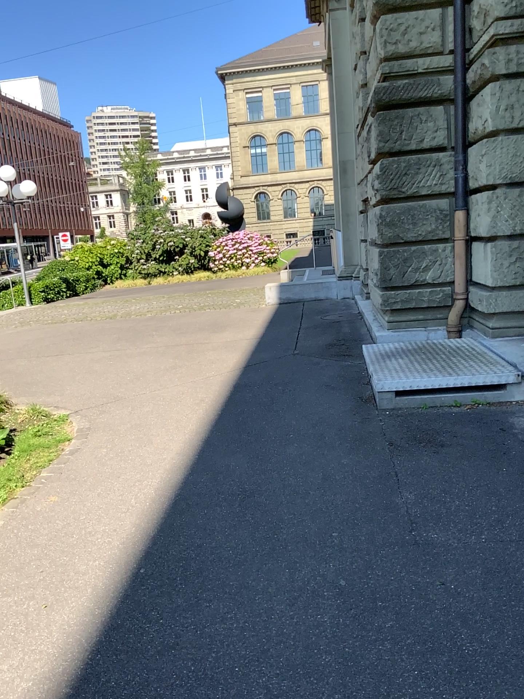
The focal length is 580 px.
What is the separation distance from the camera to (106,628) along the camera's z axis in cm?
235

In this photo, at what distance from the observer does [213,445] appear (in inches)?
167

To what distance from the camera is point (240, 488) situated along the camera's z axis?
11.4ft

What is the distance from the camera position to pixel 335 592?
7.97 feet

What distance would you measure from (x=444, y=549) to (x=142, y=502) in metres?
1.72

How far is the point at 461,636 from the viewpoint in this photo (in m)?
2.11

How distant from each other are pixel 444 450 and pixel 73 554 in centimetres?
231

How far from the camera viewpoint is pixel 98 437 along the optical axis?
4.60m

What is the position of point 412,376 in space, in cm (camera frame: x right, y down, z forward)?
(127, 29, 486)

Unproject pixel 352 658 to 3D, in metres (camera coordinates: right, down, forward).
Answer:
(0.32, 1.13, 2.06)

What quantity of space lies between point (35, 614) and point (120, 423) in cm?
244

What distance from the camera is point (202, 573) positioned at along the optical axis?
8.70 ft

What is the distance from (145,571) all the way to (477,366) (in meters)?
3.34

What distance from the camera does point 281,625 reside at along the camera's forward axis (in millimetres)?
2262

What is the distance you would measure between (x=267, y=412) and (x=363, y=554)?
2195 millimetres

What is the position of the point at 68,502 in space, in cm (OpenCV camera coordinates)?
(-117, 97, 351)

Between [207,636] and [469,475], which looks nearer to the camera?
[207,636]

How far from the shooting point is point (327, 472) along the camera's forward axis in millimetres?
3594

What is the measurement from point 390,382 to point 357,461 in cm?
125
